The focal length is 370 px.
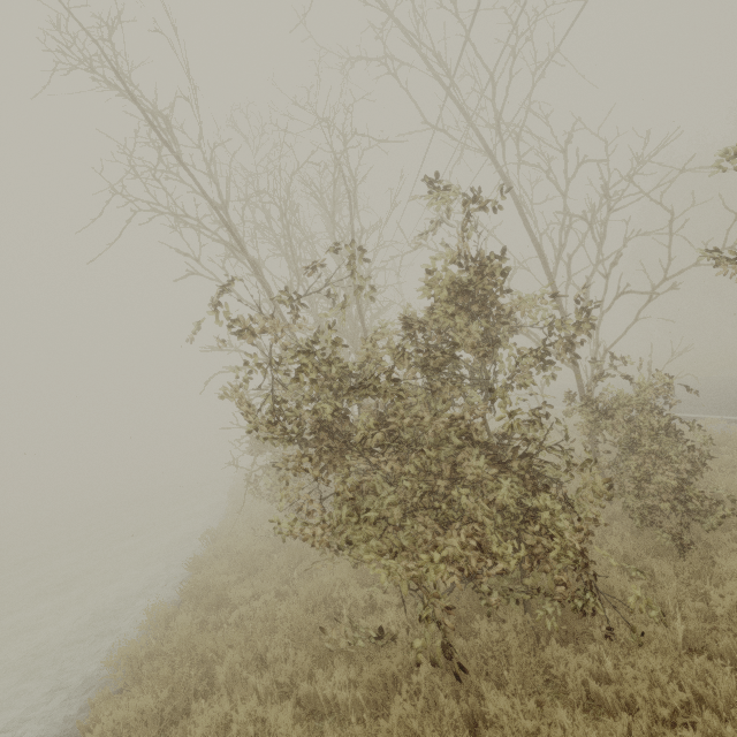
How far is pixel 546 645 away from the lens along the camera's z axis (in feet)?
15.7

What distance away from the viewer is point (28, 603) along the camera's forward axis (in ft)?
41.1

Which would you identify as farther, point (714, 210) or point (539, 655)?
point (714, 210)

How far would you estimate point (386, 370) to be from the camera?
4.10 m

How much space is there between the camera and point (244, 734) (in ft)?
13.8

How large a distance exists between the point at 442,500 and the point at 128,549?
17.0 m

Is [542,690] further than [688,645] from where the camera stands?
No

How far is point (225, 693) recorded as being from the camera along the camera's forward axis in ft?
15.4

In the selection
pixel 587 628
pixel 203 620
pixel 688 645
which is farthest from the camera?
pixel 203 620

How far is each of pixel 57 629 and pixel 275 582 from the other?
7.14 m

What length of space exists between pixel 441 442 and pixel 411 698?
124 inches

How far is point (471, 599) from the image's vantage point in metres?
5.46

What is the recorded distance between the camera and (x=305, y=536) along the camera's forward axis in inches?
157

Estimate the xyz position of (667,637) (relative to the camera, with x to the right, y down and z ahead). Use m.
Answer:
(3.50, 3.15, 4.32)

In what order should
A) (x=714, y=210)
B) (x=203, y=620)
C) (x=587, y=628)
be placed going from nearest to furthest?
(x=587, y=628), (x=203, y=620), (x=714, y=210)

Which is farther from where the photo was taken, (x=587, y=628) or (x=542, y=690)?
(x=587, y=628)

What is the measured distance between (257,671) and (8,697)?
6005 millimetres

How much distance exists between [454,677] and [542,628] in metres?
1.53

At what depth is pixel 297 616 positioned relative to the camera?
591cm

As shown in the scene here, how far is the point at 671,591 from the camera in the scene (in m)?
4.93

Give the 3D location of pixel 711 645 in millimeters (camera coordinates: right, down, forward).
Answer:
(3802, 3074, 4090)

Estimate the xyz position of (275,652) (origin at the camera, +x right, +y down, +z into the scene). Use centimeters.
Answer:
(-141, 433, 562)
